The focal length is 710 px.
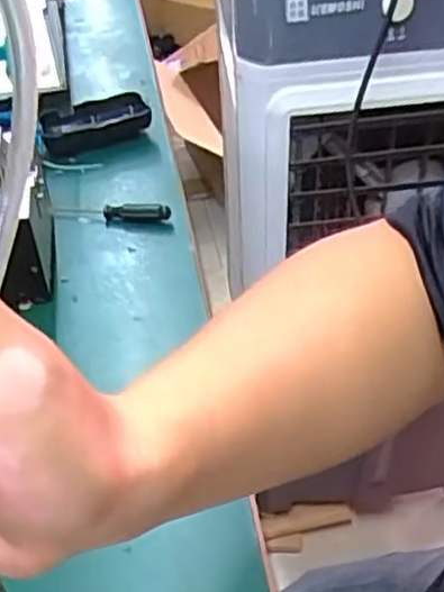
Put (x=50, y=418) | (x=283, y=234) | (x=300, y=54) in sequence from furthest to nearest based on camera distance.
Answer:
(x=283, y=234), (x=300, y=54), (x=50, y=418)

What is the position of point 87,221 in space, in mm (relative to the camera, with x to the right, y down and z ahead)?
(-122, -62, 651)

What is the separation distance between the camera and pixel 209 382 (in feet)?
0.84

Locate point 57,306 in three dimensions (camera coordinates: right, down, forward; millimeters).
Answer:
(-132, 10, 572)

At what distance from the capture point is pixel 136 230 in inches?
24.81

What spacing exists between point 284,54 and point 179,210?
165 mm

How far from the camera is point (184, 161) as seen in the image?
6.471ft

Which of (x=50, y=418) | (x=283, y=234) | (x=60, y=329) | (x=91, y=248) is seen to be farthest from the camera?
(x=283, y=234)

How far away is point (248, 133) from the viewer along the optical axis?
2.382 feet

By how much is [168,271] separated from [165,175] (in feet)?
0.45

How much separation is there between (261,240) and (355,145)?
136 mm

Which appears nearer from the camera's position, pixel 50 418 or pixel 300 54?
pixel 50 418

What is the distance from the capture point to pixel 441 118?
72.1 centimetres

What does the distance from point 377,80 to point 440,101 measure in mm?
70

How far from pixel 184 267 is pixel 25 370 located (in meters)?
0.43

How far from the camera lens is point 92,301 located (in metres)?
0.57

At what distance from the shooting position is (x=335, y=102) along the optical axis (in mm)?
692

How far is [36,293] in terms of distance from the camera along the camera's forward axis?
0.57m

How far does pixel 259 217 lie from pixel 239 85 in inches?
5.29

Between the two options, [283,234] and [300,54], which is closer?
[300,54]

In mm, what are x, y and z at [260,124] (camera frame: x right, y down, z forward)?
(33, -154, 710)

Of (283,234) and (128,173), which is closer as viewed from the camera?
(128,173)

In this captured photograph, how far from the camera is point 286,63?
68.0cm
